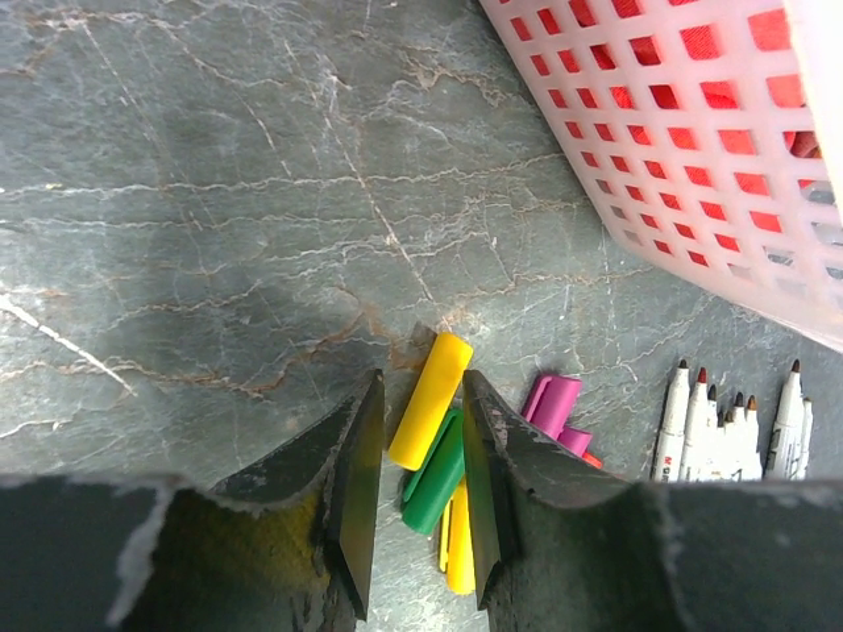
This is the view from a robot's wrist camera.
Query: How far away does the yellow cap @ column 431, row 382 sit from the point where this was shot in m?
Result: 0.153
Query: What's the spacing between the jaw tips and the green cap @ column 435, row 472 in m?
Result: 0.032
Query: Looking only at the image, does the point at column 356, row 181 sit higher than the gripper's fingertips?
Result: yes
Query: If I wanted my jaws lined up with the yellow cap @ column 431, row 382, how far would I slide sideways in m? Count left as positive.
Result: -0.003
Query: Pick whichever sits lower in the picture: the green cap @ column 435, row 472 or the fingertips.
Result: the green cap @ column 435, row 472
